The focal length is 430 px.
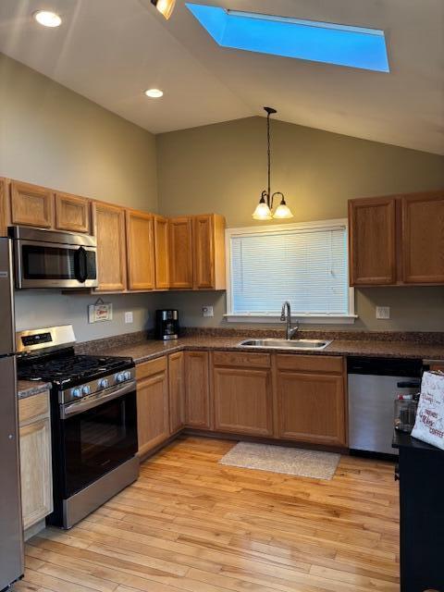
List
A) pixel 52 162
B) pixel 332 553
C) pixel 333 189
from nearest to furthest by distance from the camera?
pixel 332 553 < pixel 52 162 < pixel 333 189

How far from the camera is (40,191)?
278cm

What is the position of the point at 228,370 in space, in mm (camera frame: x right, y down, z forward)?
(53, 659, 3779)

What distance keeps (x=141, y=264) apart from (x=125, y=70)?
1.55 m

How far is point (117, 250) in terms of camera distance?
3.57 metres

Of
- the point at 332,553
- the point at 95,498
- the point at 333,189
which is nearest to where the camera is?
the point at 332,553

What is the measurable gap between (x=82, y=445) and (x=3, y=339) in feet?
3.28

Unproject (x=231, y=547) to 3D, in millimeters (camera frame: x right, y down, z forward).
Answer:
(53, 1377, 2342)

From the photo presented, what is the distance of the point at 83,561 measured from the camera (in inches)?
88.3

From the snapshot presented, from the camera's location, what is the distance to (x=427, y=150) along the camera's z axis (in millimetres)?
3531

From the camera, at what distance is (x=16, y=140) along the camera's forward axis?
301 centimetres

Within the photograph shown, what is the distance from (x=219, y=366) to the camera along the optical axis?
3809 mm

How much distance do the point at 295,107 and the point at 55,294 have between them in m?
2.42

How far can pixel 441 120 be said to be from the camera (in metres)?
2.79

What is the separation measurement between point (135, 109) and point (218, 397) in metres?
2.74

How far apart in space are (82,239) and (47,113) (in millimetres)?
1052

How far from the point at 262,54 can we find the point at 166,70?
38.5 inches

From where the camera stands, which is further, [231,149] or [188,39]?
[231,149]

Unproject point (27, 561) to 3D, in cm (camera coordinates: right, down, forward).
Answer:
(-103, 141, 227)

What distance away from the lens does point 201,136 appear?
448 cm

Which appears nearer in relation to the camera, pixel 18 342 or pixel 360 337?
pixel 18 342

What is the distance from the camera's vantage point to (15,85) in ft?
9.89

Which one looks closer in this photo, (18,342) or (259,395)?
(18,342)
